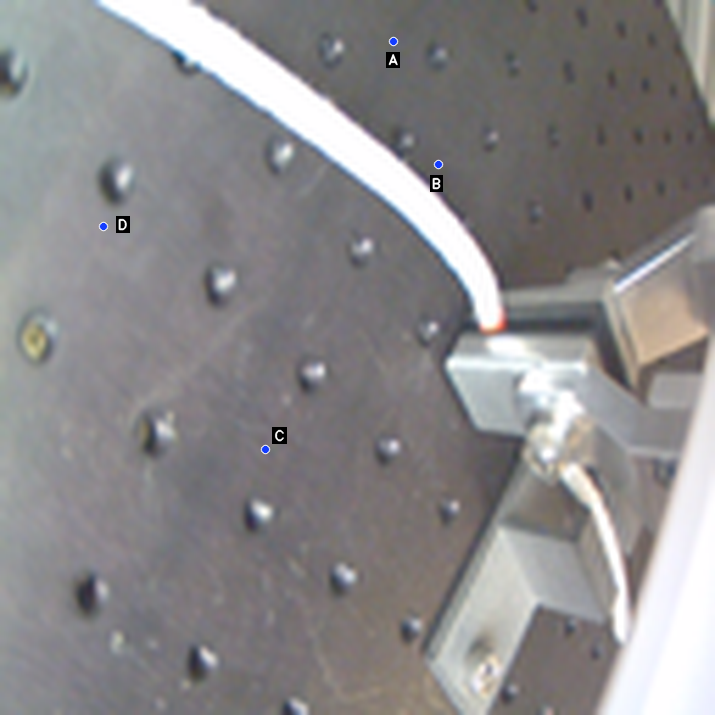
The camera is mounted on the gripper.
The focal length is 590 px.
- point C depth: 116 millimetres.
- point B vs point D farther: Point B.
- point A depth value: 138 millimetres.
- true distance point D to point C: 45 millimetres.
